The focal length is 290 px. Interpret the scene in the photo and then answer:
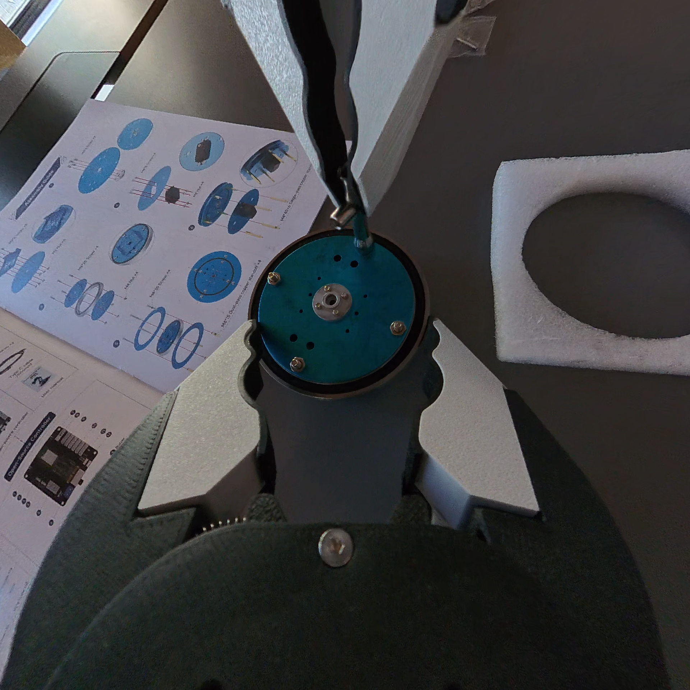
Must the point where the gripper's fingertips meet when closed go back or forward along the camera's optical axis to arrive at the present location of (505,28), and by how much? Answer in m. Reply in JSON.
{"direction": "forward", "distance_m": 0.059}

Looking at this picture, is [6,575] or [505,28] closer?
[6,575]

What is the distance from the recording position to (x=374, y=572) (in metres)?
0.047

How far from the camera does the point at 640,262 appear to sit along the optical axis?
0.149 m

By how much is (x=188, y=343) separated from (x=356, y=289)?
0.378 feet

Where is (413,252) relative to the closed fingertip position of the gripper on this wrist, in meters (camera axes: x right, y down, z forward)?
(0.042, -0.041, 0.022)

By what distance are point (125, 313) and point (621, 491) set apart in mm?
293

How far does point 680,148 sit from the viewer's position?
16.3 centimetres

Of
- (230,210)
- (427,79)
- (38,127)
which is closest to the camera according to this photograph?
(427,79)

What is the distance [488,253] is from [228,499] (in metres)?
0.172

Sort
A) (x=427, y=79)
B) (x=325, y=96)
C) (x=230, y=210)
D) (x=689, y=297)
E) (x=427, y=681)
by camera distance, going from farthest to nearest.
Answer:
(x=230, y=210) → (x=689, y=297) → (x=325, y=96) → (x=427, y=79) → (x=427, y=681)

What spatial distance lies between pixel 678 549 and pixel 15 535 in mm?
313

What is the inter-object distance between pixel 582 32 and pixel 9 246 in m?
0.465

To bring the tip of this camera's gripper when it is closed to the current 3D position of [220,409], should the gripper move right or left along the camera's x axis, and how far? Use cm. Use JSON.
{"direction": "left", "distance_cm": 3.5}

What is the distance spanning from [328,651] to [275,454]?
0.122 metres

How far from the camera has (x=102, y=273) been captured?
0.705ft

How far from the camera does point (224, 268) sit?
197mm

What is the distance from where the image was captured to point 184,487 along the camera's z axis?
63mm

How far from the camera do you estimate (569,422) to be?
13.5 cm

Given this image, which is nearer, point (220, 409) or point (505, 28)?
point (220, 409)

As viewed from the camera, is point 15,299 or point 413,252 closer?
point 413,252

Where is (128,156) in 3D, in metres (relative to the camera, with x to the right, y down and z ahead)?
(-0.187, -0.163, 0.250)

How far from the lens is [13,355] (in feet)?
0.643

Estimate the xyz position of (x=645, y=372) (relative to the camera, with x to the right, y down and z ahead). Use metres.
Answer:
(0.140, 0.013, 0.135)

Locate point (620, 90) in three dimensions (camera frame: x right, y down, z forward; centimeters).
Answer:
(17.1, -15.8, 18.0)

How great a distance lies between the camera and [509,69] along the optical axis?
0.201 metres

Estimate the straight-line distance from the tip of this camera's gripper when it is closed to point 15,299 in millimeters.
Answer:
263
